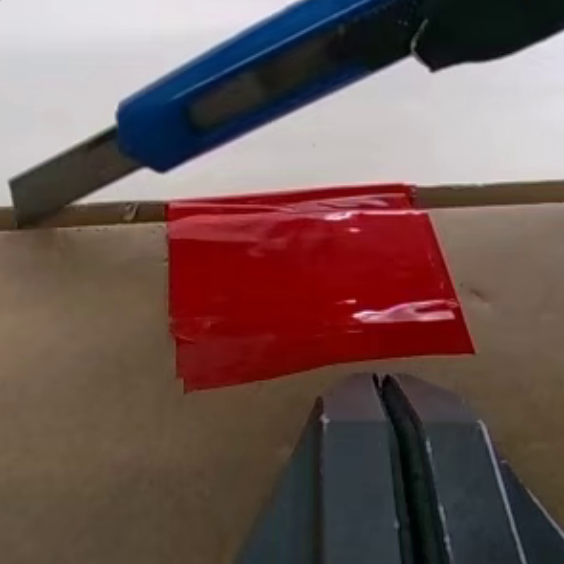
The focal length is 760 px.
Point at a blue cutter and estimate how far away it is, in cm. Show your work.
Location: (339, 35)
Edges: (221, 45), (263, 122)
Apparent size = sqrt((263 - 221)^2 + (122 - 45)^2) = 88 px
Real size ≈ 1.4 cm
Depth = focal length * real size / apparent size = 760 * 1.4 / 88 = 12.1 cm
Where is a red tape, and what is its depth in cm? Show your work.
Location: (301, 282)
Edges: (170, 298), (441, 261)
Apparent size = sqrt((441 - 170)^2 + (298 - 261)^2) = 274 px
Real size ≈ 4.9 cm
Depth = focal length * real size / apparent size = 760 * 4.9 / 274 = 13.6 cm
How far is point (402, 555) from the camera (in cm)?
6.2
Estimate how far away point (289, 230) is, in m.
0.146
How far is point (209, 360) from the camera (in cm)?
12.1
